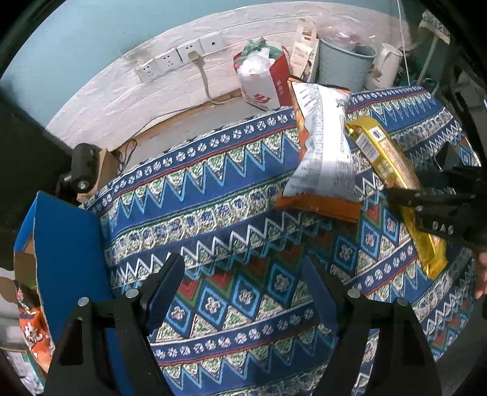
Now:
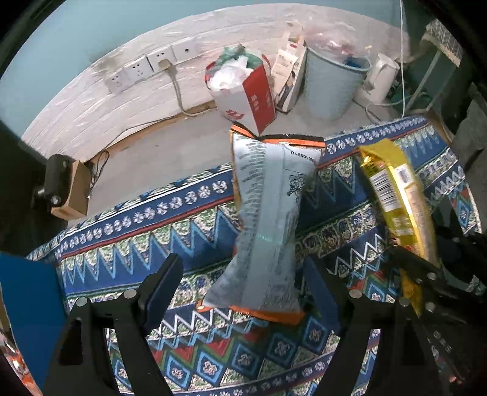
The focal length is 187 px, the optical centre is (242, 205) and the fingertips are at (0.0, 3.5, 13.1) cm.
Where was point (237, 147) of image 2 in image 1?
[297, 87]
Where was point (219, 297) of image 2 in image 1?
[301, 183]
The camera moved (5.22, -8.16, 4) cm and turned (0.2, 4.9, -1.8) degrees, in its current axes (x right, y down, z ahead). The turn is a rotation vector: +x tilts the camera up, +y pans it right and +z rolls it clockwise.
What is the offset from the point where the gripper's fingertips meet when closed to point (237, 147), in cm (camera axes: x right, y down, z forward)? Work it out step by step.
In image 1: (297, 87)
Lens distortion: too large to triangulate
Depth ≈ 13.2 cm
Right of the camera = (x - centre x) * depth / focal length = (237 - 242) * 13.2 / 187 = -0.4 cm
Down from the camera = (y - centre y) * depth / focal length = (147 - 205) * 13.2 / 187 = -4.1 cm
From the fingertips = (right, down, depth) - fingertips = (-0.4, -4.1, 13.2) - (0.0, 3.5, 13.1) = (-0.4, -7.6, 0.1) cm
If I closed now, would that point be between the fingertips? no
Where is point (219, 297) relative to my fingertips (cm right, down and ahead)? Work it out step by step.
In image 1: (301, 183)
Lens distortion: too large to triangulate
Depth ≈ 11.5 cm
Right of the camera ≈ -1.5 cm
Down from the camera ≈ 6.2 cm
From the fingertips = (right, down, depth) - fingertips = (-1.5, 6.2, 11.5) - (0.0, 3.5, 13.1) = (-1.5, 2.7, -1.6) cm
If I closed now, would that point be between the fingertips? no
